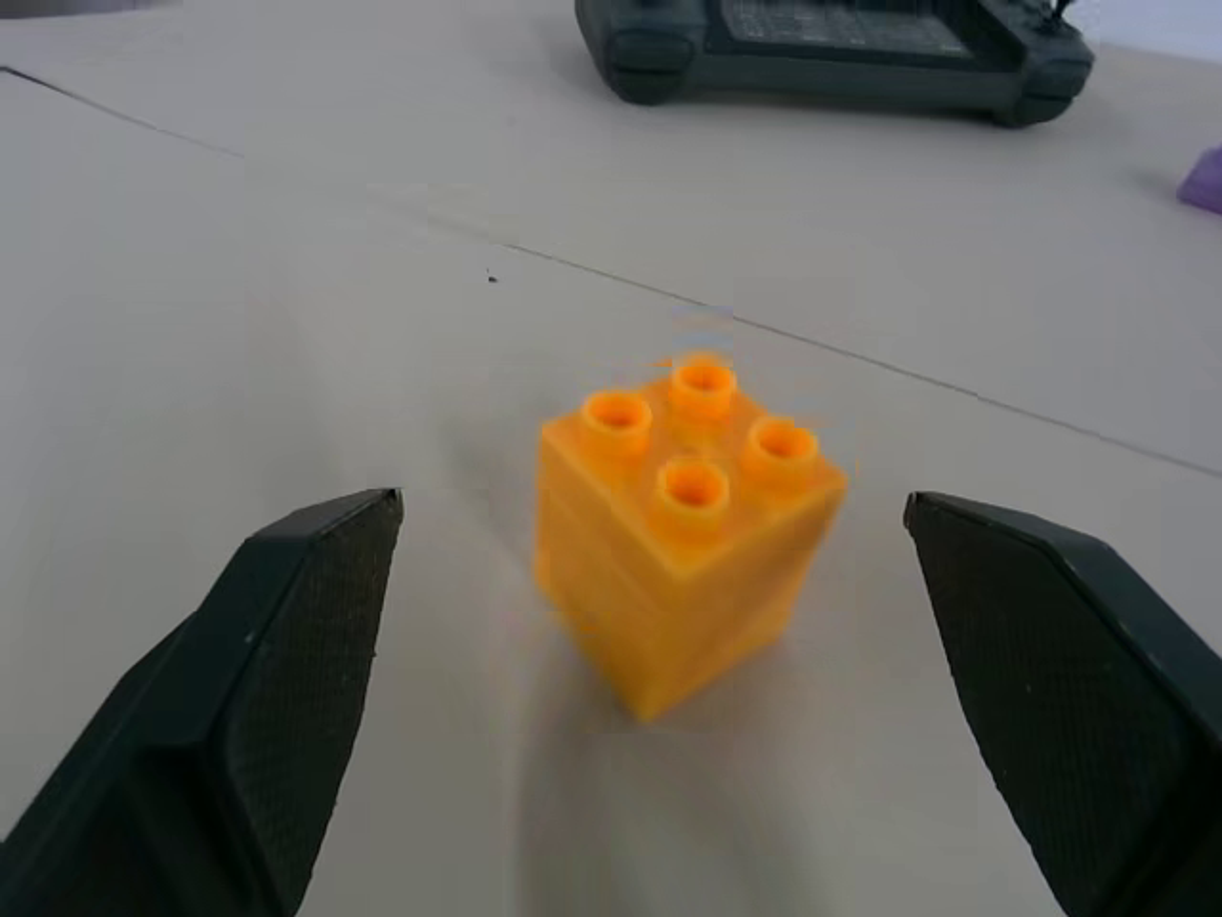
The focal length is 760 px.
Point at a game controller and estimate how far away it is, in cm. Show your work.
Position in the image: (841, 42)
Endpoints: (594, 64), (1093, 64)
Size in the image = 1093 − 594 = 499 px
True size ≈ 20.8 cm
Distance from the camera = focal length × true size / size in the image = 760 × 20.8 / 499 = 31.7 cm
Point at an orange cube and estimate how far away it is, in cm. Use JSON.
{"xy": [678, 530], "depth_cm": 9.8}
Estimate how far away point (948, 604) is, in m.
0.09
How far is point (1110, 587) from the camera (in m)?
0.07
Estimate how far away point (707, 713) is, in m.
0.12
